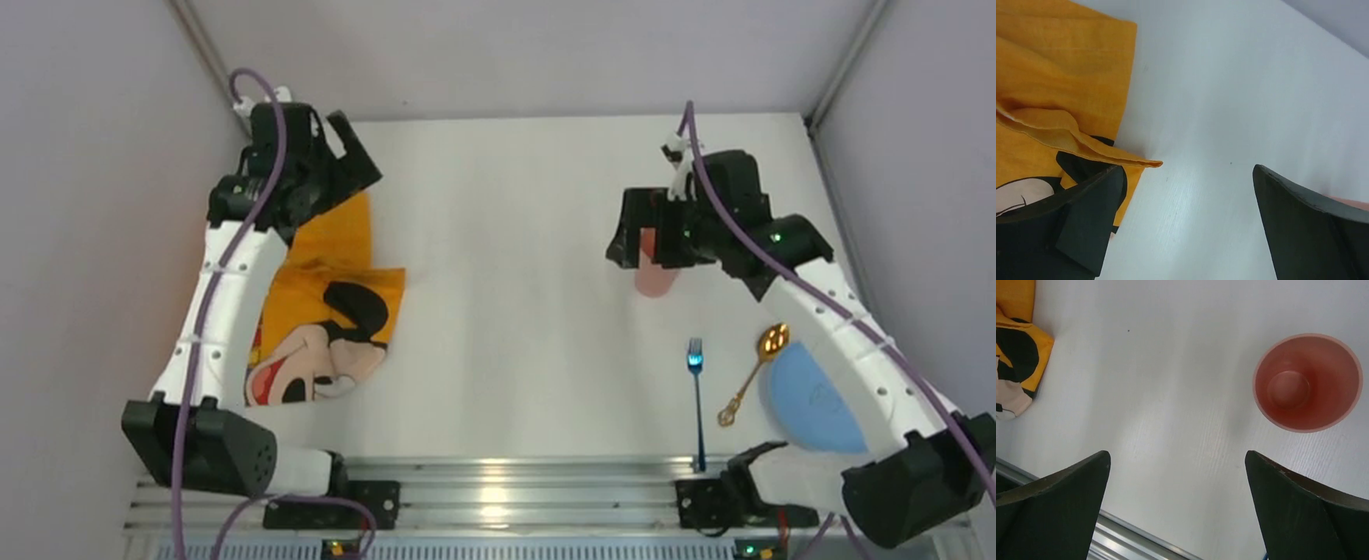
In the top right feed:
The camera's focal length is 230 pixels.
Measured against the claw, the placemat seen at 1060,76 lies left.
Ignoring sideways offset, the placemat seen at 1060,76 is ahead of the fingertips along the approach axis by 7.8 in.
